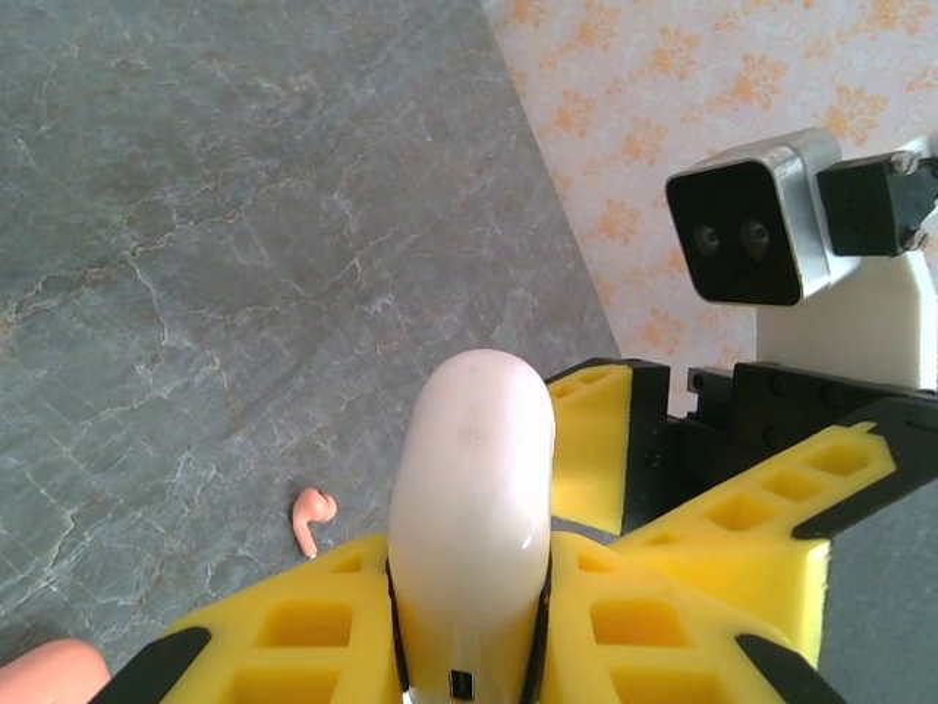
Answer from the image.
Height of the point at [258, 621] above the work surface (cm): 18.6
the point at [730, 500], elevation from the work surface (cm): 21.7
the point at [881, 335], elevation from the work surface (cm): 24.7
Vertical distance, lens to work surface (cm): 24.9
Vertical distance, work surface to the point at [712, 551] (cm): 21.6
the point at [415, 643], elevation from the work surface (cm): 19.3
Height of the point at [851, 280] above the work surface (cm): 24.5
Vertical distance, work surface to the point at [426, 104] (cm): 0.0
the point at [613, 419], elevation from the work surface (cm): 17.1
